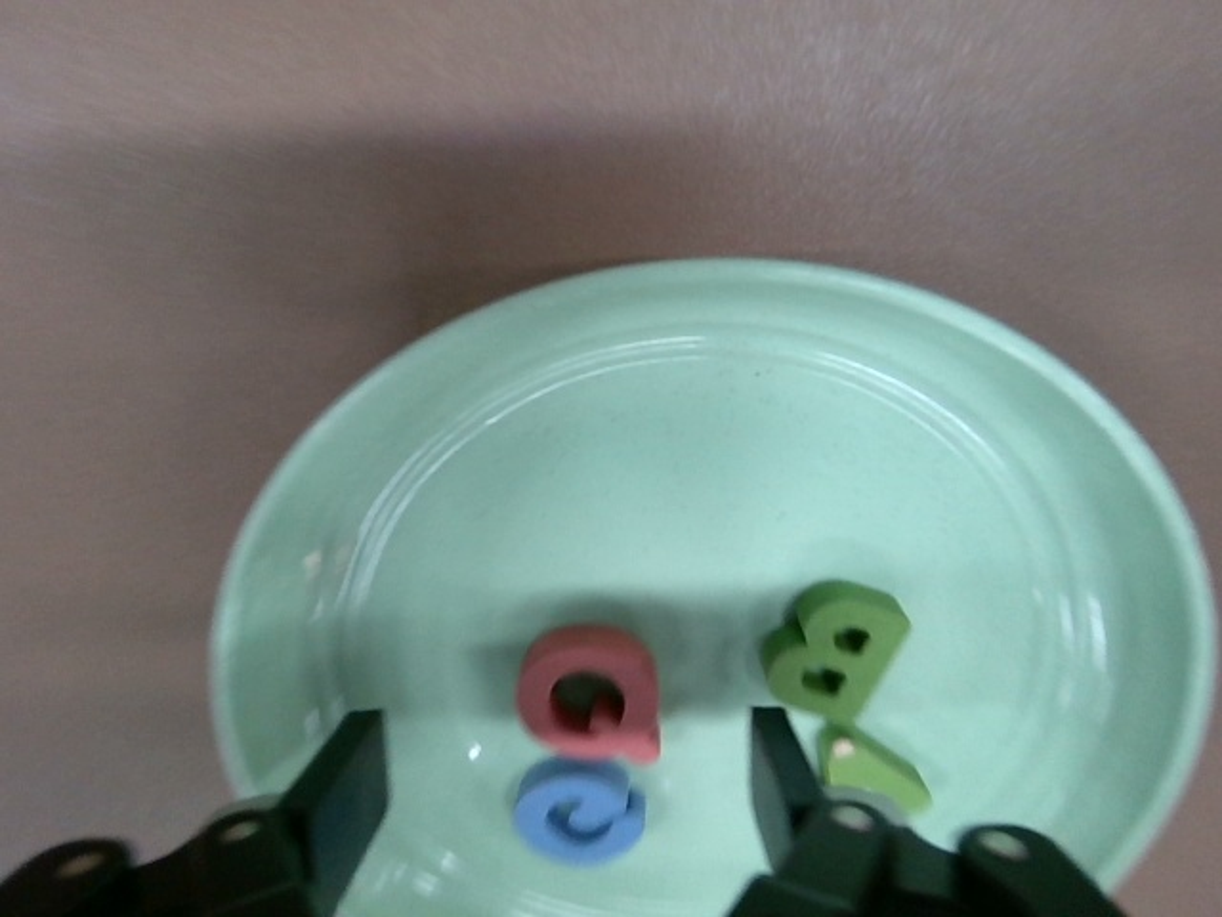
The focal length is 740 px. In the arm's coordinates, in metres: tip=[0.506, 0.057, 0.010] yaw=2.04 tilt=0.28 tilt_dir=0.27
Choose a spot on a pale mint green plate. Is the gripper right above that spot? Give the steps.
Pale mint green plate: pixel (655, 447)
Going straight down, the gripper lands at: (569, 713)
Offset right in the image: about 0.020 m
Offset up in the image: about 0.063 m
Image right, in the arm's axes = (cos(yaw), sin(yaw)) = (cos(2.04), sin(2.04)) = (-0.452, 0.892)
Image up, in the arm's axes = (-sin(yaw), cos(yaw)) = (-0.892, -0.452)
Move = offset right * image right + offset up * image up = 0.020 * (-0.452, 0.892) + 0.063 * (-0.892, -0.452) = (-0.065, -0.011) m
New position = tip + move = (0.506, 0.057) + (-0.065, -0.011) = (0.441, 0.046) m
Distance to move = sqrt((-0.065)^2 + (-0.011)^2) = 0.066 m
Lined up (within 0.02 m)? 0.066 >= 0.02, so no
